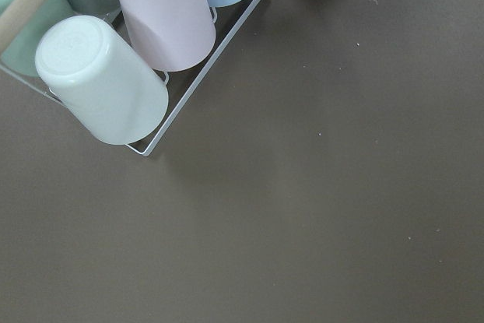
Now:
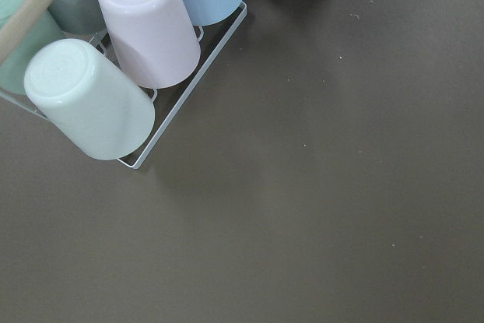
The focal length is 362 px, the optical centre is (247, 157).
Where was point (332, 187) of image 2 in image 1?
[347, 178]
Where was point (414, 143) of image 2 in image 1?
[432, 134]
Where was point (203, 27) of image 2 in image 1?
[217, 9]
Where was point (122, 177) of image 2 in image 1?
[132, 164]
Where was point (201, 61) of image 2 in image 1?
[216, 44]
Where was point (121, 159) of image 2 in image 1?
[132, 145]
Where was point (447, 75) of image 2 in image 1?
[469, 65]
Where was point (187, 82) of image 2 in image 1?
[200, 66]
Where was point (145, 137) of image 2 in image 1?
[157, 122]
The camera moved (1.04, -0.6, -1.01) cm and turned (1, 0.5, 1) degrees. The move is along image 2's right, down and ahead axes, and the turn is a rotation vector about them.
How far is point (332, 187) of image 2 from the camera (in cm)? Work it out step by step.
In image 1: (347, 178)
Lens distortion: small
With the camera's turn undone = (347, 178) rotated by (-1, -0.5, -1) degrees = (344, 183)
Disparity in x = 344 - 332 = 12 px
Pixels from centre = 344 - 247 = 97 px
Depth = (focal length × move right - pixels from centre × move ahead) / disparity = (362 × 1.04 - 97 × (-1.01)) / 12 = (376.48 - (-97.97)) / 12 = 474.45 / 12 = 39.5 cm
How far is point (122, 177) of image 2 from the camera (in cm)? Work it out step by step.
In image 1: (132, 164)
Lens distortion: small
With the camera's turn undone = (132, 164) rotated by (-1, -0.5, -1) degrees = (129, 172)
Disparity in x = 129 - 122 = 7 px, too small to triangulate
Estimated depth ≈ 39.6 cm
